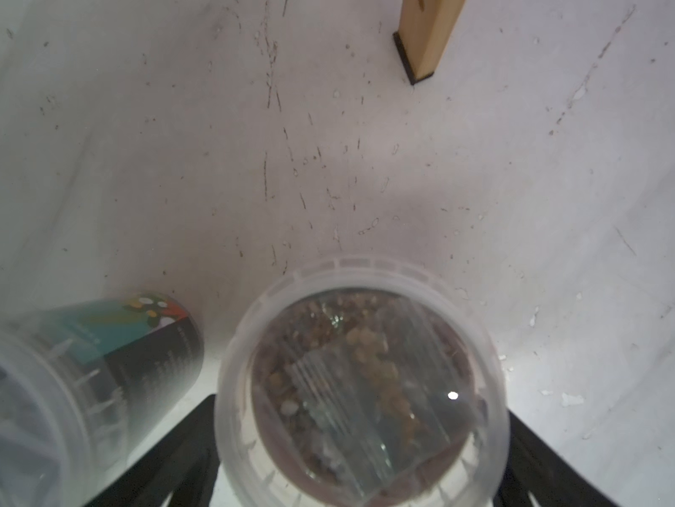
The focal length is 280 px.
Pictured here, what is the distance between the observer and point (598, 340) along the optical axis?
0.387ft

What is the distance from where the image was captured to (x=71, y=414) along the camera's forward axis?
0.254 ft

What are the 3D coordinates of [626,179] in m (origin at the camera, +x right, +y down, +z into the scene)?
(0.120, -0.029, 0.110)

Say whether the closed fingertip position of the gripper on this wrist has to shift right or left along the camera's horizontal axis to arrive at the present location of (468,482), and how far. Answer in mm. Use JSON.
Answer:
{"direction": "right", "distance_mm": 27}

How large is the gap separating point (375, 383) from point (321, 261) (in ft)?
0.222

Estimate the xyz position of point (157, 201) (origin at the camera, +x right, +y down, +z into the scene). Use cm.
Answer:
(-8.3, -2.2, 13.6)

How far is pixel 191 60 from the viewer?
128 millimetres

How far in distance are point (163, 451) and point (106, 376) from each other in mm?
32

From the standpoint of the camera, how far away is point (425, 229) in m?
0.123

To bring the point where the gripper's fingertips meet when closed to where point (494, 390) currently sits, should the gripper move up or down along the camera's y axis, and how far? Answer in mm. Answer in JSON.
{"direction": "up", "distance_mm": 18}

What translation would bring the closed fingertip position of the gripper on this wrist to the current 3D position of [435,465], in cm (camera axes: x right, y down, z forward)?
(1.9, 0.0, -2.6)

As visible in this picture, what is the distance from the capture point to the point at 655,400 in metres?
0.118

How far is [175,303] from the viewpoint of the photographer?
0.137 m

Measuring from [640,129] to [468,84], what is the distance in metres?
0.071

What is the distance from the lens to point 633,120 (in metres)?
0.108

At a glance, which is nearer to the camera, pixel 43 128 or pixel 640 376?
pixel 640 376

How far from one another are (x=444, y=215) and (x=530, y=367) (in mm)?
75

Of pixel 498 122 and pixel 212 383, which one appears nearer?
pixel 498 122

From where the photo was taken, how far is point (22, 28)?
5.36 inches

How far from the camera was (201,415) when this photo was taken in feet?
0.272

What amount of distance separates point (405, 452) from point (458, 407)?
0.66 inches

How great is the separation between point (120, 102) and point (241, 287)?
0.095 meters

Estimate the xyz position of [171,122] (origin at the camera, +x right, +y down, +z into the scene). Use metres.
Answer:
(-0.074, -0.055, 0.132)

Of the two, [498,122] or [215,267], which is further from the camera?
[215,267]

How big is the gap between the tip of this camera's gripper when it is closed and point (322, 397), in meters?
0.031
